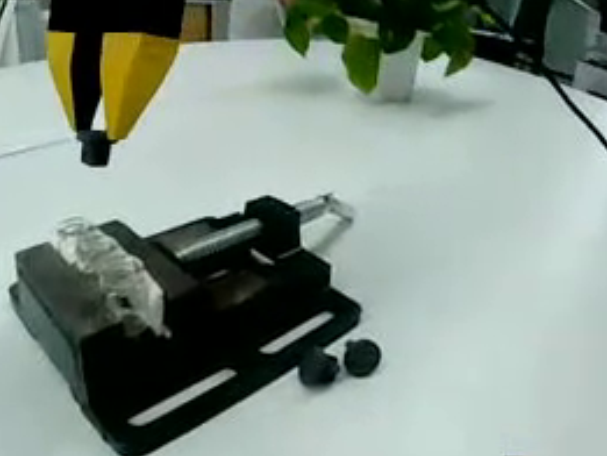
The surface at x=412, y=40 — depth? 28.2 inches
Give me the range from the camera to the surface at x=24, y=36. 38.4 inches
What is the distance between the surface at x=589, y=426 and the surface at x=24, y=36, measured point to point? 49.0 inches
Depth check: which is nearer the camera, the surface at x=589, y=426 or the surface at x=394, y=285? the surface at x=589, y=426
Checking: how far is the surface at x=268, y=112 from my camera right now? 25.1 inches
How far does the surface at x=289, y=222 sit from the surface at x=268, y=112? 15.5 inches
